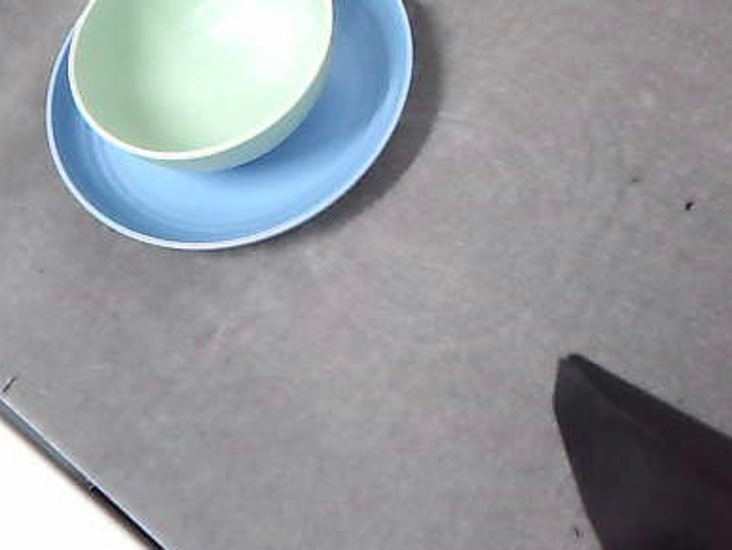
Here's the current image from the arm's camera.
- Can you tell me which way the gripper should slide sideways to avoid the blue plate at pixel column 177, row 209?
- right
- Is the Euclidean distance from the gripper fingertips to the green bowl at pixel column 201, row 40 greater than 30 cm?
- yes
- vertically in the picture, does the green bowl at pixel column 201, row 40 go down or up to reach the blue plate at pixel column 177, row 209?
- down
